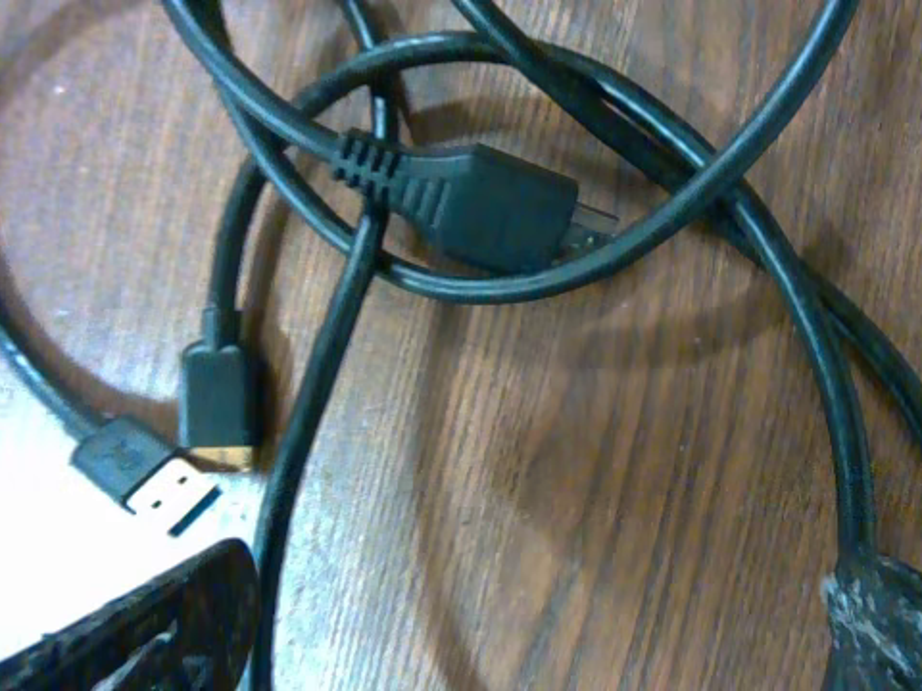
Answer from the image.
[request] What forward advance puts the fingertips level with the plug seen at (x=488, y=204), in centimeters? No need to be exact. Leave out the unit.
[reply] 4
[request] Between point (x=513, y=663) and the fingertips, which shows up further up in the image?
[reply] the fingertips
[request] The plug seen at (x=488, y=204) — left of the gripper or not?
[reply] yep
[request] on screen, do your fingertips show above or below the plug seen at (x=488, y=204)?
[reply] below
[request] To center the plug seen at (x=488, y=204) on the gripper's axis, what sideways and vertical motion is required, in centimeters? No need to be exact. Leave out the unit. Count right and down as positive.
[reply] -1, -5
